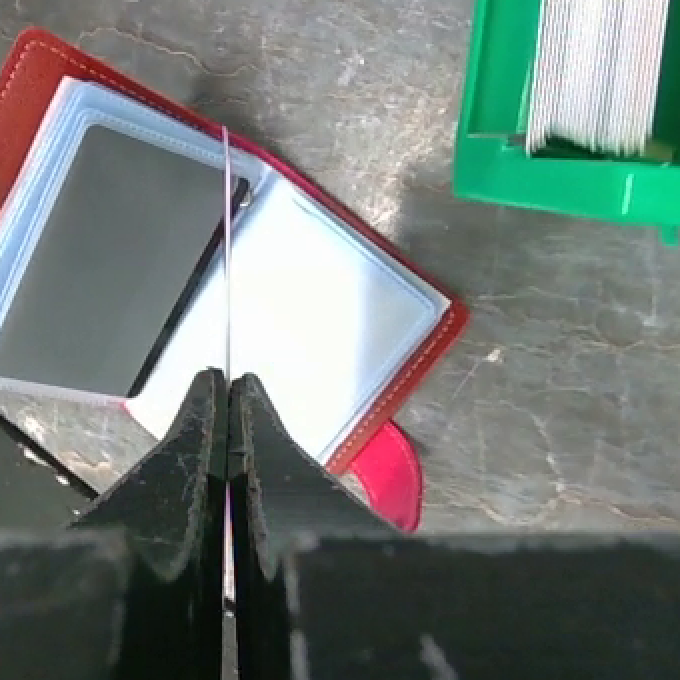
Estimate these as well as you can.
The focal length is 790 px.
Q: The wallet seen at (79, 287): how far in front of the fingers, along the direction the hand points (inches)?
A: Close to 2.6 in.
Q: State the lateral offset of the wallet seen at (79, 287) with respect to the gripper tips. Give it in inches.
A: Estimate: 1.7 in to the left.
